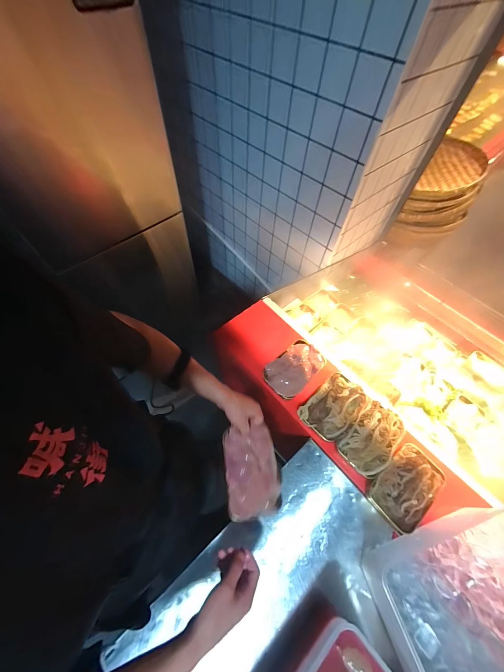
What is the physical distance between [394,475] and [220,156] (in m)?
1.443

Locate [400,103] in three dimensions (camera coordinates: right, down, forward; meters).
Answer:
(0.389, -0.609, 0.664)

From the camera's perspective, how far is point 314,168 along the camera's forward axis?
0.890 meters

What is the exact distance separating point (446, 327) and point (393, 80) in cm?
107.2

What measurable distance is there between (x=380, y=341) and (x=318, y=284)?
14.20 inches

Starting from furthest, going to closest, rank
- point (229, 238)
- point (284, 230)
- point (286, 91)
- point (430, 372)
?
point (229, 238), point (284, 230), point (430, 372), point (286, 91)

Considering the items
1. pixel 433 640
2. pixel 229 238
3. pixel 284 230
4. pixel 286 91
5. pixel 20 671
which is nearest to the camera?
pixel 20 671

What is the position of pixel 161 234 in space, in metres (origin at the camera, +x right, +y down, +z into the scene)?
(-0.596, -0.667, 1.668)

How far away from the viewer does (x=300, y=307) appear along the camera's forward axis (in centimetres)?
104.2

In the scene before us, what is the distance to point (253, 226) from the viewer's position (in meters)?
1.334

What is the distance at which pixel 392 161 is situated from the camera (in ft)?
2.832

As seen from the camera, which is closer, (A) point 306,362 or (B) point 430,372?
(A) point 306,362

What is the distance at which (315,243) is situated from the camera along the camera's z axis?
1.080 m

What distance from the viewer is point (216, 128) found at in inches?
45.07

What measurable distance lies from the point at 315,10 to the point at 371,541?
1.282 m

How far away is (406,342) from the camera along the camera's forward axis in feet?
4.000

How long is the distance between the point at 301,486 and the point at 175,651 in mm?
348

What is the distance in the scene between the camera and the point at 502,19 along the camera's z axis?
743 mm

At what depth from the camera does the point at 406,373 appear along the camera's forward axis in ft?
3.284

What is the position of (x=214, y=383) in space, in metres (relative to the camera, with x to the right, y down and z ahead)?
(-0.076, 0.096, 0.514)

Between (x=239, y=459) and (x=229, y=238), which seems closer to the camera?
(x=239, y=459)

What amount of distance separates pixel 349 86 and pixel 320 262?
0.565m
